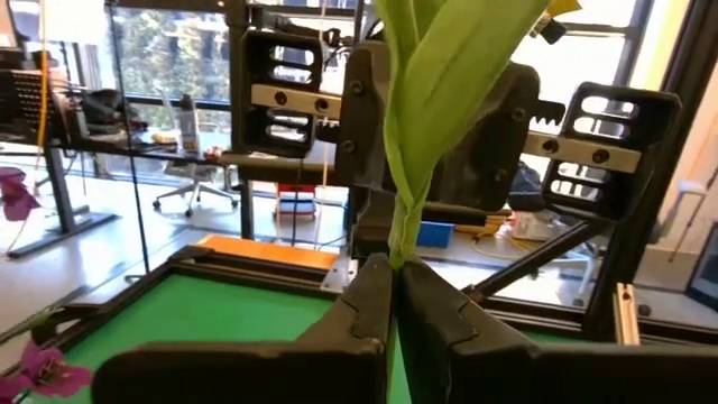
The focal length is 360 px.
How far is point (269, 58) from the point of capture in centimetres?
16.2

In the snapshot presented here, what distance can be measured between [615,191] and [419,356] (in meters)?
0.142

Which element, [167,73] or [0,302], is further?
[167,73]

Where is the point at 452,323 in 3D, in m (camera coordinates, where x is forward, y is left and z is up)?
(0.064, -0.016, -0.021)

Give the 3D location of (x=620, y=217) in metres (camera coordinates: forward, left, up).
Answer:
(0.168, -0.120, -0.005)

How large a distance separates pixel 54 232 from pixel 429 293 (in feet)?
10.737

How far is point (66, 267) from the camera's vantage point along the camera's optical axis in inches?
85.40

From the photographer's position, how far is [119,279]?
6.862 feet

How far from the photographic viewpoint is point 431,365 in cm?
7.0

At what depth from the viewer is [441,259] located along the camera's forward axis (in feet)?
8.735

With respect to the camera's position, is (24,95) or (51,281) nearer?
(24,95)

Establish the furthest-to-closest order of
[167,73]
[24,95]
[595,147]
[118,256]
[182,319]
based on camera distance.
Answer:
[167,73], [118,256], [24,95], [182,319], [595,147]

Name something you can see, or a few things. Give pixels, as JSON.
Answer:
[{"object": "green leafy stem", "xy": [417, 134]}]

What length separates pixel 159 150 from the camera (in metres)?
1.905

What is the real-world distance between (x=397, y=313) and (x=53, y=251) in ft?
9.858

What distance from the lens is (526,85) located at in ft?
0.438

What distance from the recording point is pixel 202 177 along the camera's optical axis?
127.47 inches

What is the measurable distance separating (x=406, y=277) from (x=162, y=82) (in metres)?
3.887
